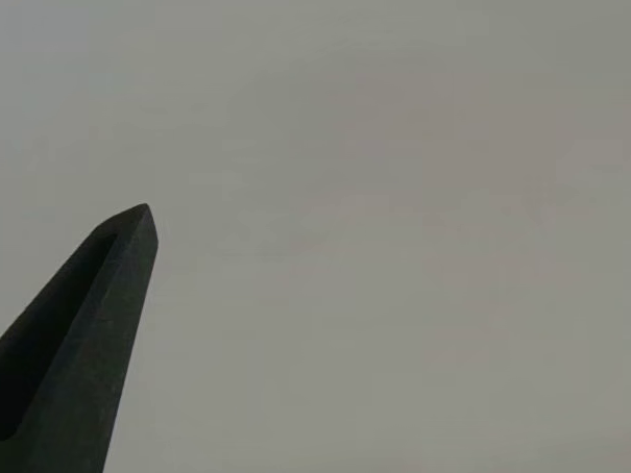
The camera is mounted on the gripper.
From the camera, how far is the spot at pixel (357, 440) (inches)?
Its depth is about 8.9 in.
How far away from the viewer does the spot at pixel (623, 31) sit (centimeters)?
Maybe 27.3 cm.
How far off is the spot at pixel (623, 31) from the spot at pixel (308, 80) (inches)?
That's roughly 5.3 in.
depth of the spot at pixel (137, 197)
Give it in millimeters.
Around 294 mm.
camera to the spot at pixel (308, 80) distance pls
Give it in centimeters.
Roughly 30.1 cm from the viewpoint.
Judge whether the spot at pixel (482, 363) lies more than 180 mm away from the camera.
Yep
